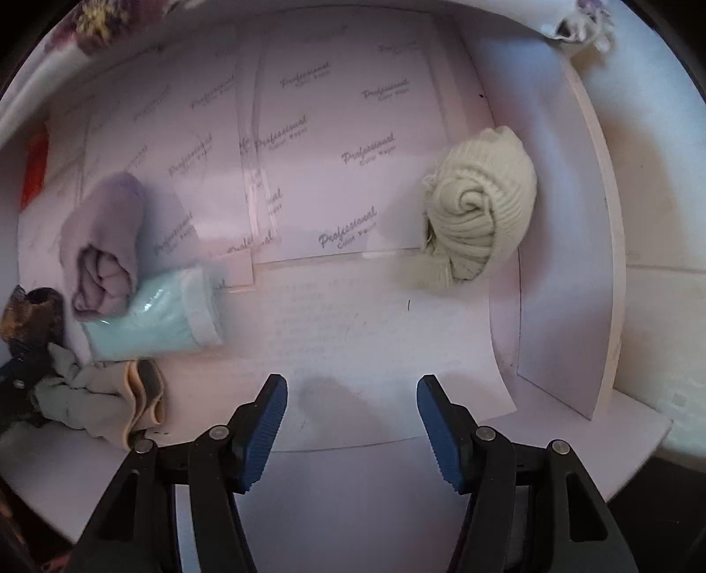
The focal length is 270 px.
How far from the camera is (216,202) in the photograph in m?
0.181
